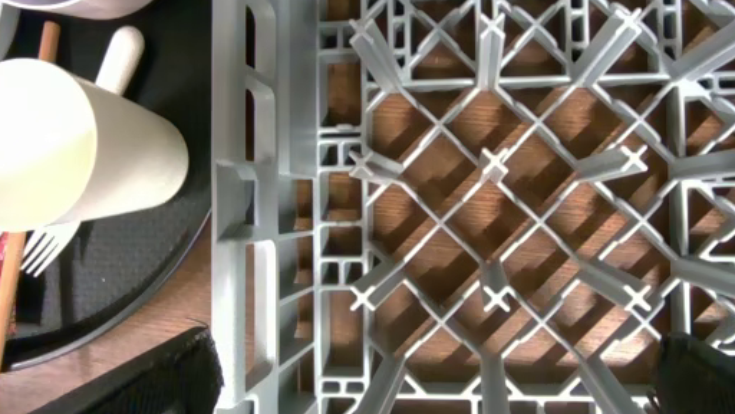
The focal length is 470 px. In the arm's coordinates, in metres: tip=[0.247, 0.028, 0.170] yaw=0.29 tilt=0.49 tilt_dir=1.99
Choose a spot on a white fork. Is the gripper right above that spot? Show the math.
White fork: at (49, 237)
Going straight down, the gripper lands at: (459, 261)
Offset right in the picture ≈ -0.258 m
Offset up in the picture ≈ 0.009 m
Picture right, in the arm's axes = (cos(yaw), sin(yaw)) = (cos(0.29), sin(0.29)) = (0.958, 0.286)
Picture up, in the arm's axes = (-sin(yaw), cos(yaw)) = (-0.286, 0.958)
Move = offset right · picture right + offset up · picture up = -0.258 · (0.958, 0.286) + 0.009 · (-0.286, 0.958) = (-0.250, -0.065) m
New position = tip + move = (0.247, 0.028) + (-0.250, -0.065) = (-0.003, -0.037) m
Distance to move = √((-0.250)² + (-0.065)²) = 0.258 m
Lined up (within 0.02 m)? 0.258 ≥ 0.02, so no
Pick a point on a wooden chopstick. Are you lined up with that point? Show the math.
Wooden chopstick: at (53, 29)
Going straight down, the gripper lands at: (459, 261)
Offset right in the picture ≈ -0.261 m
Offset up in the picture ≈ 0.143 m
Picture right, in the arm's axes = (cos(yaw), sin(yaw)) = (cos(0.29), sin(0.29)) = (0.958, 0.286)
Picture up, in the arm's axes = (-sin(yaw), cos(yaw)) = (-0.286, 0.958)
Move = offset right · picture right + offset up · picture up = -0.261 · (0.958, 0.286) + 0.143 · (-0.286, 0.958) = (-0.291, 0.062) m
New position = tip + move = (0.247, 0.028) + (-0.291, 0.062) = (-0.044, 0.090) m
Distance to move = √((-0.291)² + 0.062²) = 0.298 m
Lined up (within 0.02 m)? 0.298 ≥ 0.02, so no
